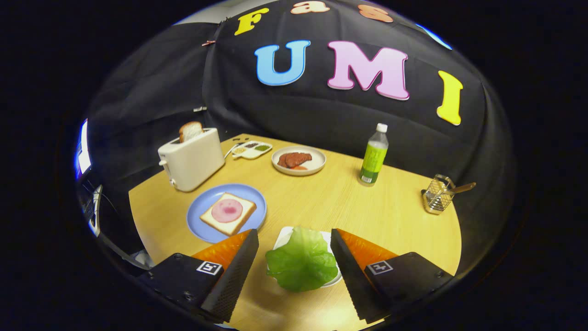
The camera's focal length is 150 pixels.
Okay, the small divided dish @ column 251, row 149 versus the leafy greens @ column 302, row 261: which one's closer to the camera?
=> the leafy greens
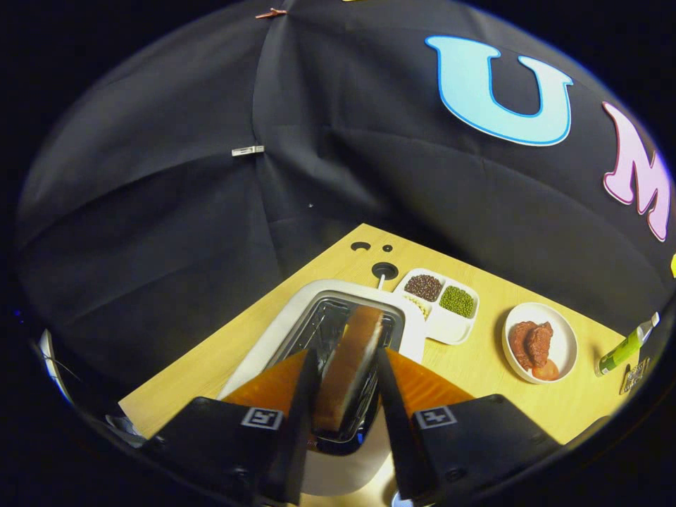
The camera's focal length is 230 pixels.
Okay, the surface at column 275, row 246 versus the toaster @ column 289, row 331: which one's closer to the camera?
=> the toaster @ column 289, row 331
